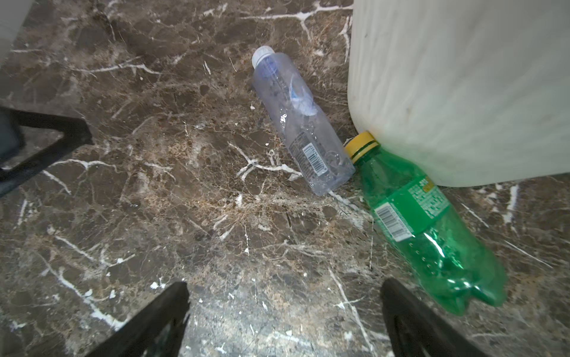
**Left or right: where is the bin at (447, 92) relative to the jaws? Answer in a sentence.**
Compared with the jaws, the bin at (447, 92) is off to the right.

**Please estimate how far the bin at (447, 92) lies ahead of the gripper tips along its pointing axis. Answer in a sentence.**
Moving straight along its axis, the tool tip reaches the level of the bin at (447, 92) after 4.6 cm.

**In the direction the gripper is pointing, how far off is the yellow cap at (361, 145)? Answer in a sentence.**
The approach-axis offset between the TCP and the yellow cap at (361, 145) is 12.6 cm.

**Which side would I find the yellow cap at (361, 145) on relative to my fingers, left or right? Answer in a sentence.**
Aligning the TCP with the yellow cap at (361, 145) requires a shift to the right.

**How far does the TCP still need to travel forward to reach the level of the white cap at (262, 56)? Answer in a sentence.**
The along-axis distance from the fingertips to the white cap at (262, 56) works out to 21.7 cm.

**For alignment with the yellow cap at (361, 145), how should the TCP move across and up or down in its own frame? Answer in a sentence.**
The sideways and vertical offset from the gripper's axis to the yellow cap at (361, 145) is 7.8 cm right and 2.5 cm up.

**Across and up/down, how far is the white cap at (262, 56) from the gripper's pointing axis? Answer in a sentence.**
The sideways and vertical offset from the gripper's axis to the white cap at (262, 56) is 2.3 cm left and 10.1 cm up.

